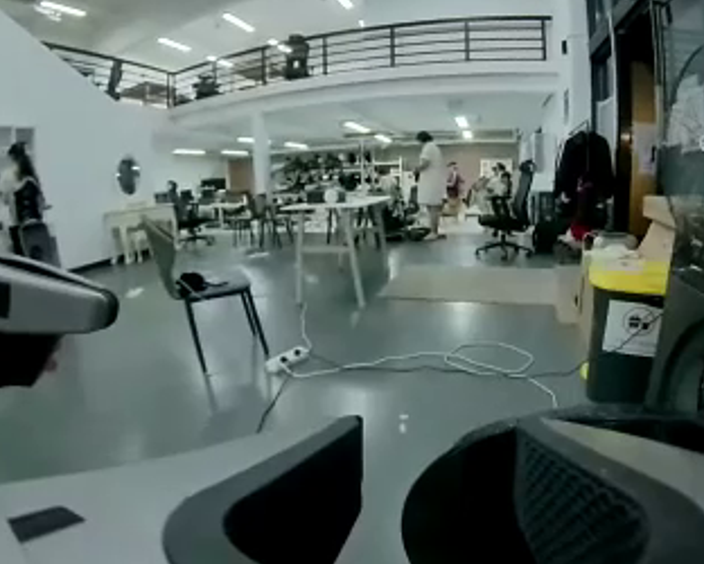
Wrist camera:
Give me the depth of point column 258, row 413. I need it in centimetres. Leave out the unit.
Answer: 141.6
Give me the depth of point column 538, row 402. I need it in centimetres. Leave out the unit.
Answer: 122.3
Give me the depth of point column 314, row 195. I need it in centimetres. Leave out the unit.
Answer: 253.6
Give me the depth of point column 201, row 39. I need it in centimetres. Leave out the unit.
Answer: 607.5
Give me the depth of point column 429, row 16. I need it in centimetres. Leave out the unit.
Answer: 461.2
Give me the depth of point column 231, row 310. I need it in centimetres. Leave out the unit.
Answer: 266.1
